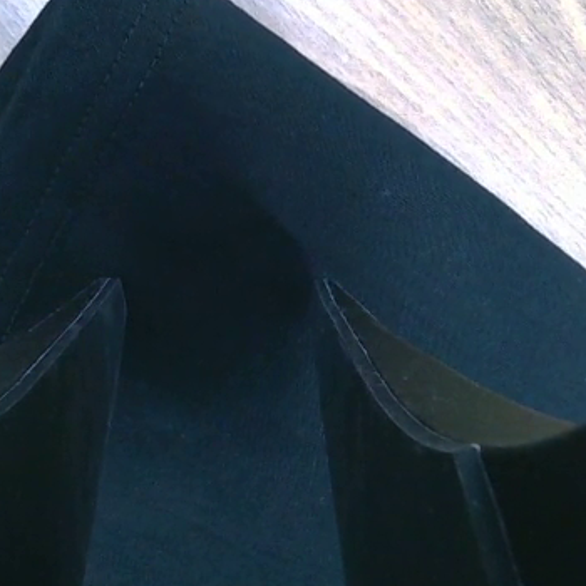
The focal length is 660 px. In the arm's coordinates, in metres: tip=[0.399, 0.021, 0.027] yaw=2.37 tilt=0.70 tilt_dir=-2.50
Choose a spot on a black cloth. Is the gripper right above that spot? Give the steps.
Black cloth: pixel (151, 143)
Going straight down, the gripper lands at: (211, 282)
Error right in the picture ≈ -0.014 m
Error up in the picture ≈ 0.034 m
Picture right, in the arm's axes = (cos(yaw), sin(yaw)) = (cos(2.37), sin(2.37)) = (-0.717, 0.697)
Picture up, in the arm's axes = (-sin(yaw), cos(yaw)) = (-0.697, -0.717)
Move = error right · picture right + error up · picture up = -0.014 · (-0.717, 0.697) + 0.034 · (-0.697, -0.717) = (-0.014, -0.034) m
New position = tip + move = (0.399, 0.021) + (-0.014, -0.034) = (0.385, -0.013) m
Length of the move = √((-0.014)² + (-0.034)²) = 0.037 m
Lined up (within 0.02 m)? 0.037 ≥ 0.02, so no
